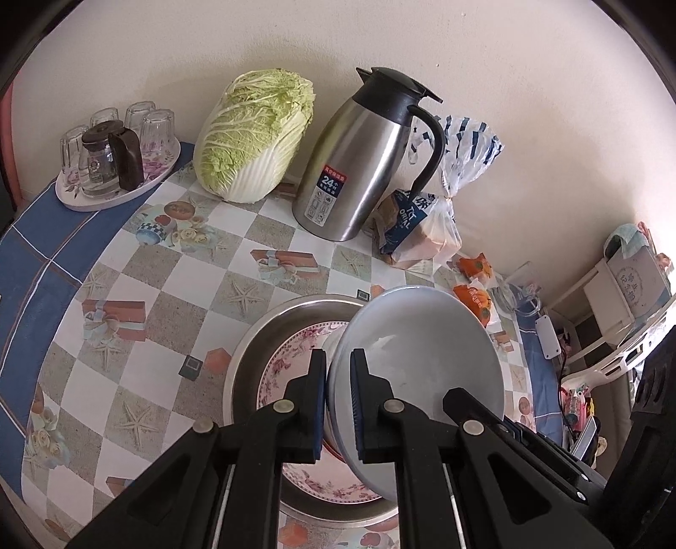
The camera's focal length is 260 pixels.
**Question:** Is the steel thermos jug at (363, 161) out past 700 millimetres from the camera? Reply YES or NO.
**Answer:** NO

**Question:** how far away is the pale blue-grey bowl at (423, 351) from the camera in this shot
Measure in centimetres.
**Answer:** 15.6 centimetres

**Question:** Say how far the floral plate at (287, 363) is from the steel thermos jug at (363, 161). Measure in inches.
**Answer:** 10.4 inches

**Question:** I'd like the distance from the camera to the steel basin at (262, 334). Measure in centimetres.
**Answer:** 22.0 centimetres

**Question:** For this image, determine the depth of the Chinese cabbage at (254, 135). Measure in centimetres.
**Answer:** 26.3 centimetres

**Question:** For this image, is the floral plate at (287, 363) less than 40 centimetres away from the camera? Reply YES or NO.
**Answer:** YES

